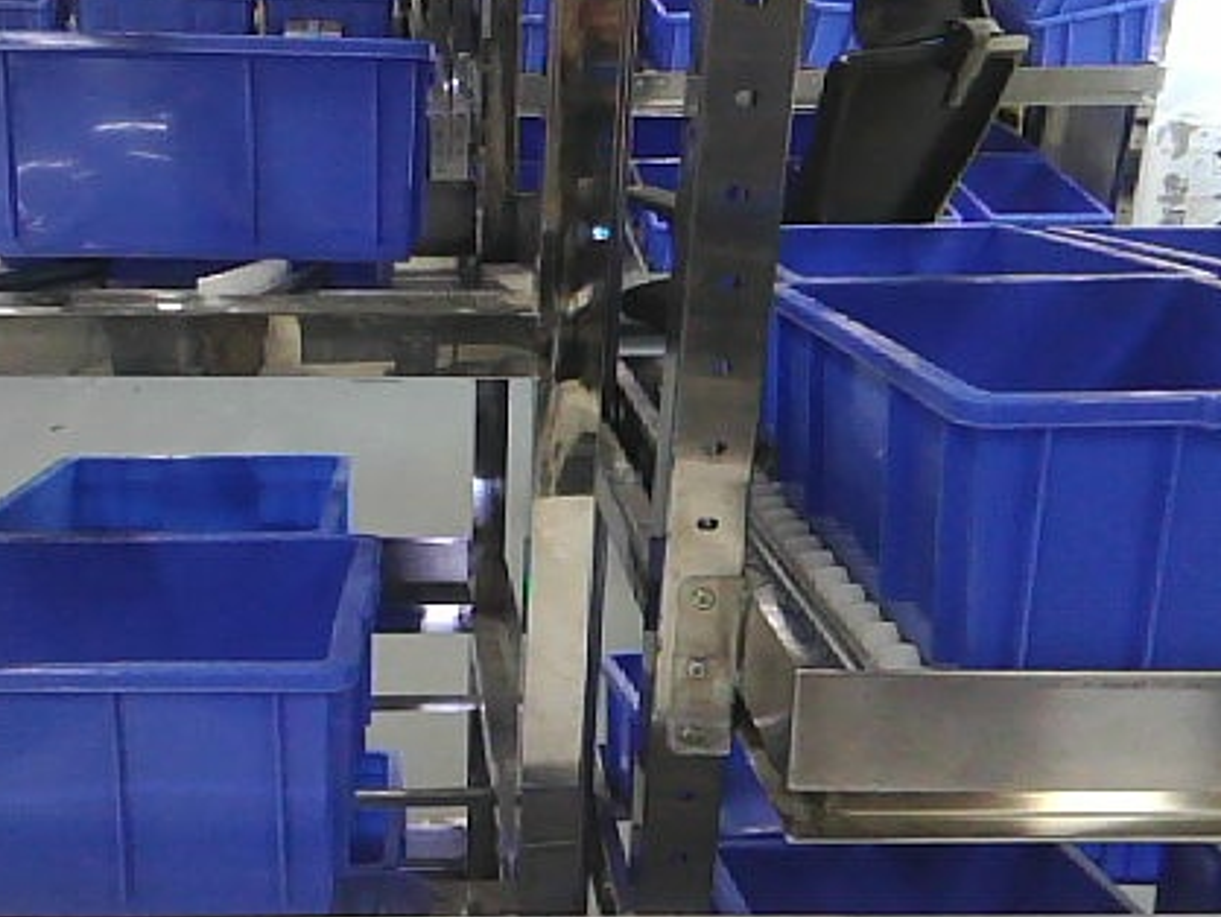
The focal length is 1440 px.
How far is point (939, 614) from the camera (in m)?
0.792
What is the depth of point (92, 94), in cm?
114.0
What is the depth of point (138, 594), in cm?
120.0
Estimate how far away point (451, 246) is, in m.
1.497
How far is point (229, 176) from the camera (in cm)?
115.4
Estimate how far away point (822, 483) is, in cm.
104.7
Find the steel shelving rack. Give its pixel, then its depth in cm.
(831, 749), 77.0 cm
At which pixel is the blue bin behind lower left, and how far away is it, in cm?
(153, 492), 161.5 cm
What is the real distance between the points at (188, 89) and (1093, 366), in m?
0.766
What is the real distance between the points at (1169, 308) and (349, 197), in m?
0.663
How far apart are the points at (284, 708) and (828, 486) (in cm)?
43.3
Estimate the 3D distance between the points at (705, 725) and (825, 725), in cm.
15.6
